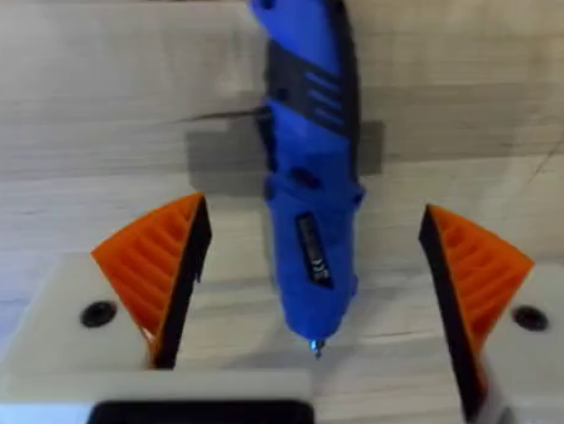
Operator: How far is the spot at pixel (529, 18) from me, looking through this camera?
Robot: 9 in
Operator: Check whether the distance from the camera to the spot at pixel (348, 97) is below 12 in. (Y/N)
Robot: Y
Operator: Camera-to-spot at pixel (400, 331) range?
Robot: 13 in
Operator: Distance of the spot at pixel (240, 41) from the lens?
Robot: 10 in
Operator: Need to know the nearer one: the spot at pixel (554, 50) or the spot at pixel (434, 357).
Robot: the spot at pixel (554, 50)
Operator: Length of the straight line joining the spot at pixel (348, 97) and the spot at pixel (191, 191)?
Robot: 4 in
